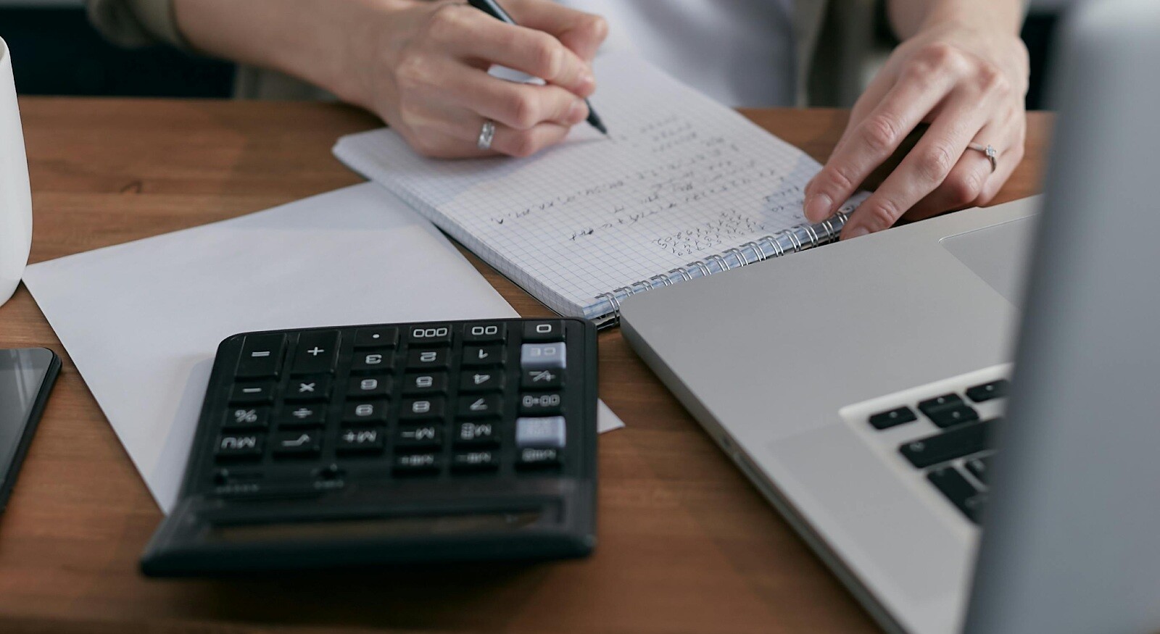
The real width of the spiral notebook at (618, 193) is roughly 14cm.
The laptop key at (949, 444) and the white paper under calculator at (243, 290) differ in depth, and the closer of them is the laptop key.
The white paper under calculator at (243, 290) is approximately 19cm in width.
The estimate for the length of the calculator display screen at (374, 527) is 12cm.
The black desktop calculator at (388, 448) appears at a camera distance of 51cm.
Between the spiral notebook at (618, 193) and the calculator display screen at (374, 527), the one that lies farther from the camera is the spiral notebook.
